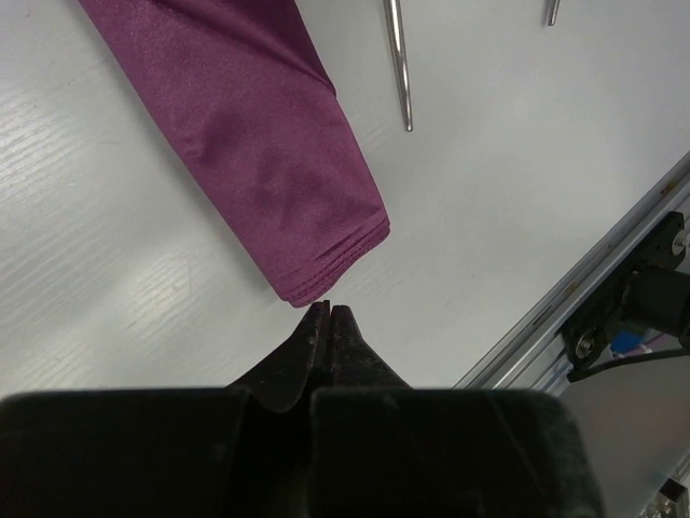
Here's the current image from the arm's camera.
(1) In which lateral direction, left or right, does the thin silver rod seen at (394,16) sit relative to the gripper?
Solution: Right, no doubt.
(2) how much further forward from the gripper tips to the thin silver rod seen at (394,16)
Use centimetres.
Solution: 17.5 centimetres in the pointing direction.
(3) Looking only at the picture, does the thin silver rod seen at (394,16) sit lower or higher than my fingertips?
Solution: In the picture, the thin silver rod seen at (394,16) appears higher than the fingertips.
